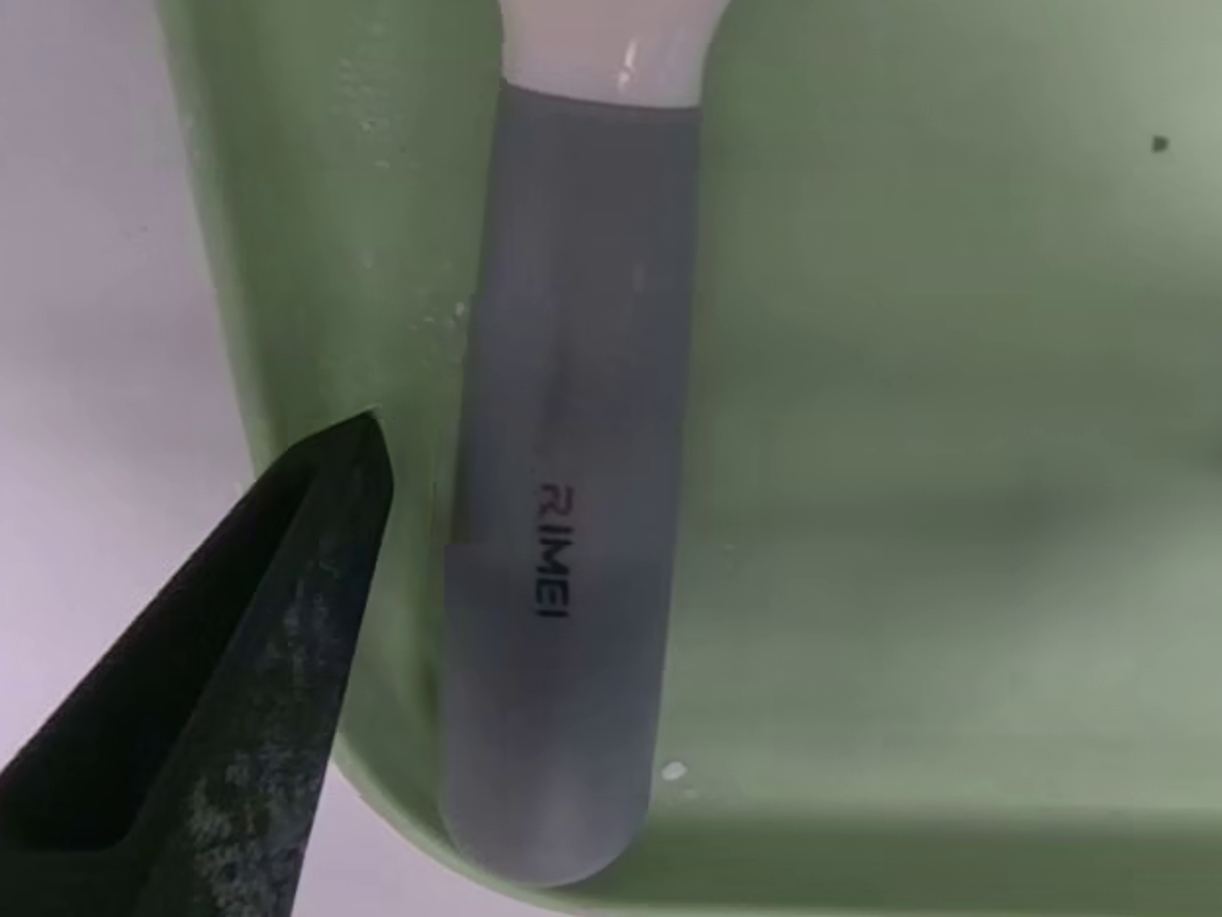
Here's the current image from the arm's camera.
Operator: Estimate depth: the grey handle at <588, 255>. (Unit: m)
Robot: Somewhere near 0.108 meters.
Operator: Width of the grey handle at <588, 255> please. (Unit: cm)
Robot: 2.1 centimeters, roughly.
